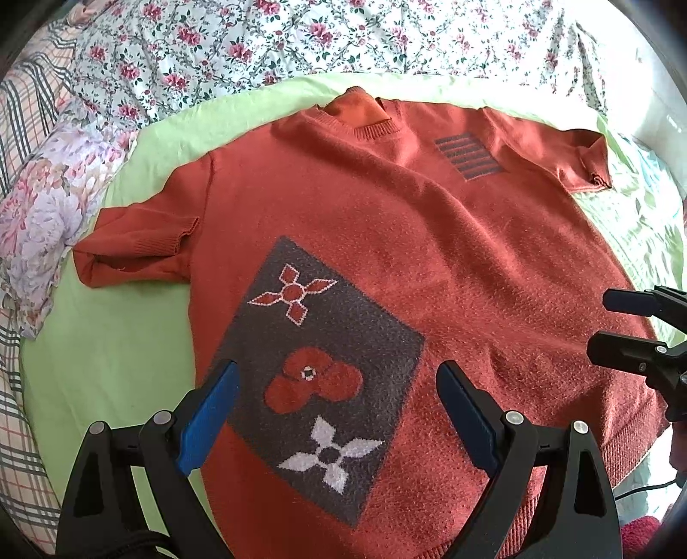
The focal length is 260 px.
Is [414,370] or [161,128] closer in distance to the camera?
[414,370]

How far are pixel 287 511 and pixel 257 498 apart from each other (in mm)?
23

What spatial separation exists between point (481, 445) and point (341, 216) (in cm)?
22.6

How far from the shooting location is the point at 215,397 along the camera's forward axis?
84 mm

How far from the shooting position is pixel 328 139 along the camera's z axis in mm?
298

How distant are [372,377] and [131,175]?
0.481 m

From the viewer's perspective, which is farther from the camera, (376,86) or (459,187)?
(376,86)

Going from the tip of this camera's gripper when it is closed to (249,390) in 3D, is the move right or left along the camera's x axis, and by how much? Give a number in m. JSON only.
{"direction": "left", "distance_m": 0.065}

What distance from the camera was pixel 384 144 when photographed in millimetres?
303

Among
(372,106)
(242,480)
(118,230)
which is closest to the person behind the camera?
(242,480)

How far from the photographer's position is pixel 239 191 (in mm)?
271

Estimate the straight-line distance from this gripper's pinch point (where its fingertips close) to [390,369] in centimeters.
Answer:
6.7

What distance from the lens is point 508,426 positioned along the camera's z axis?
6.1 centimetres

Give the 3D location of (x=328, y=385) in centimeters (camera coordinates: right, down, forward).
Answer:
(-0.7, 6.9, 17.8)

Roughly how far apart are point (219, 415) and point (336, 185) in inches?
9.78

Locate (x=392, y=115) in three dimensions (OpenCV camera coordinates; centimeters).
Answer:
(7.9, -25.4, 32.8)

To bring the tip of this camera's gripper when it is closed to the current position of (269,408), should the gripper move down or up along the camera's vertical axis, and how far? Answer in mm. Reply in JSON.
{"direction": "down", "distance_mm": 52}

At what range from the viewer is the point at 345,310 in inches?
8.09

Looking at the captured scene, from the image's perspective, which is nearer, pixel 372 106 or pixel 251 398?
pixel 251 398

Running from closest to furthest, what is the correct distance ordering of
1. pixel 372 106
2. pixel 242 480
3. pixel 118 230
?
pixel 242 480, pixel 118 230, pixel 372 106

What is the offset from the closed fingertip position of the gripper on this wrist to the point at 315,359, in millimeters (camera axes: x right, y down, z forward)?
(-16, 17, 57)

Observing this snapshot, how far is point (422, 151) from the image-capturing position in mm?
304

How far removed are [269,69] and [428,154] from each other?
0.326 m

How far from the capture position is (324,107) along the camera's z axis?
33.3 cm

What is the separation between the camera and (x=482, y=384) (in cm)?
16.9

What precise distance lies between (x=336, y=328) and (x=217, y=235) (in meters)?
0.155

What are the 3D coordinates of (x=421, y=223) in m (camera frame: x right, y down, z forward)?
(0.081, -0.062, 0.245)
